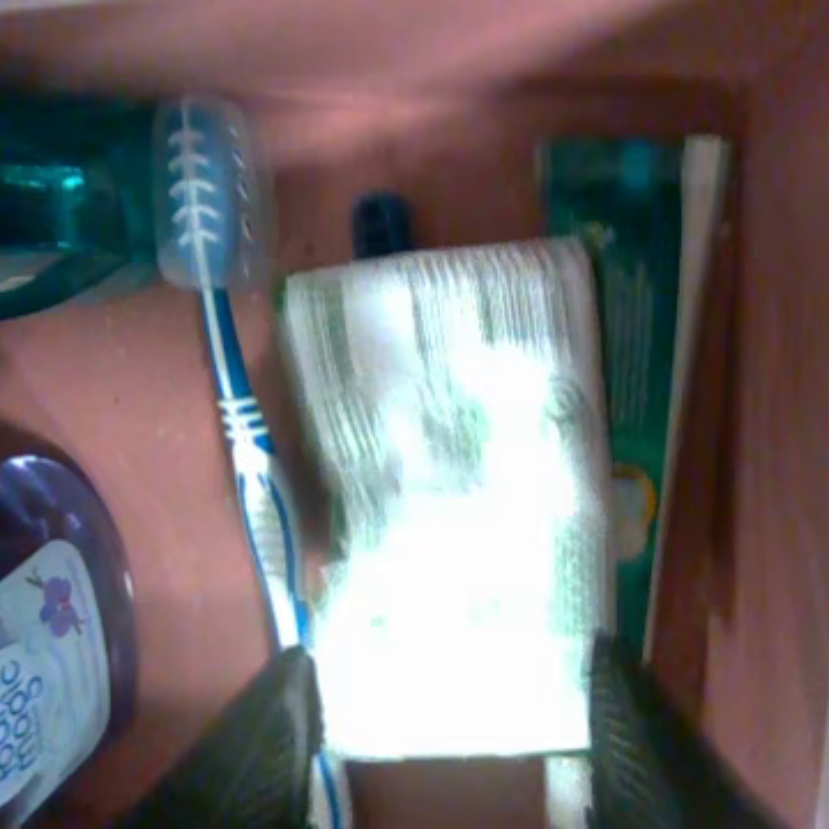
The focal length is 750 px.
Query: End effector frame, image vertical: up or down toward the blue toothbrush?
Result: up
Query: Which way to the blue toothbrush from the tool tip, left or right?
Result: left
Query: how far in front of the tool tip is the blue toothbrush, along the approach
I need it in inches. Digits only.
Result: 3.0
